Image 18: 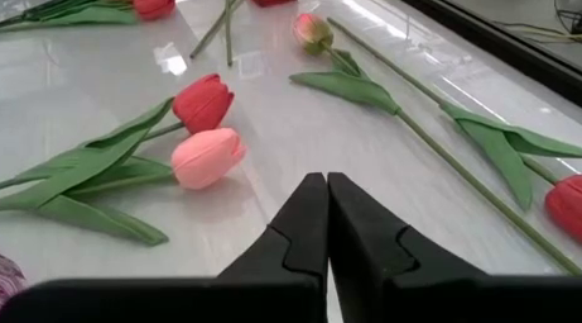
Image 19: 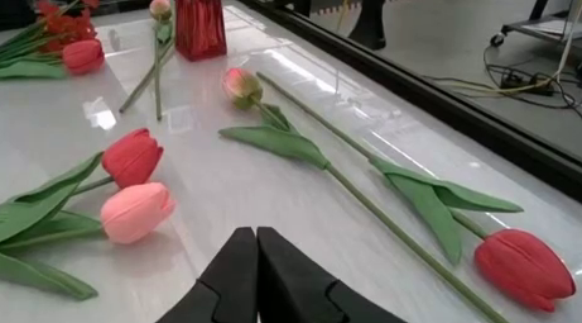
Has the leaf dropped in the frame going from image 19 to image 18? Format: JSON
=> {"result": "no"}
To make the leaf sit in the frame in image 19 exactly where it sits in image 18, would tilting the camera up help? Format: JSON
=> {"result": "no"}
